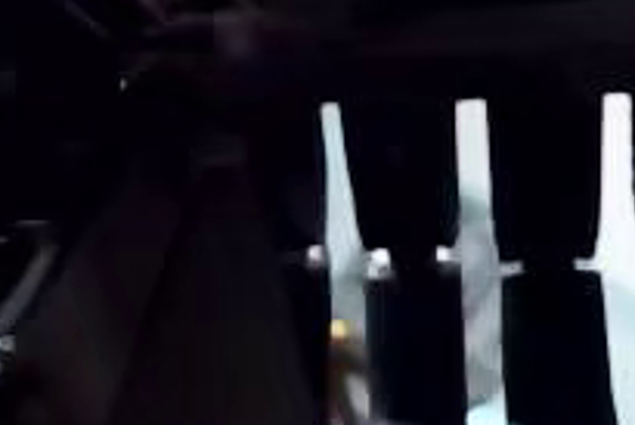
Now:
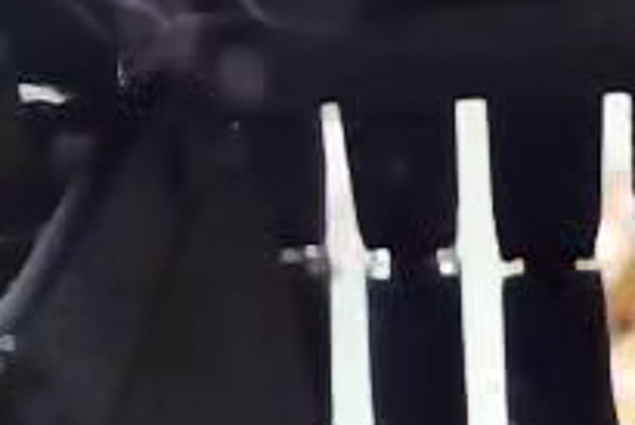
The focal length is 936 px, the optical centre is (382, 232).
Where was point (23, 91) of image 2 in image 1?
moved
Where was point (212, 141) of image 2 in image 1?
on the gripper
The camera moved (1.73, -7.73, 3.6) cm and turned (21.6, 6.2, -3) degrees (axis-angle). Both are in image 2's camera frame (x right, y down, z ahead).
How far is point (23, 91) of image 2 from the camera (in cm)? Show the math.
In image 1: it moved, so can't triangulate
Estimated depth ≈ 6.4 cm
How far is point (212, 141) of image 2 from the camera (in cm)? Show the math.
In image 1: it moves with the camera, so can't triangulate
Estimated depth ≈ 6.9 cm
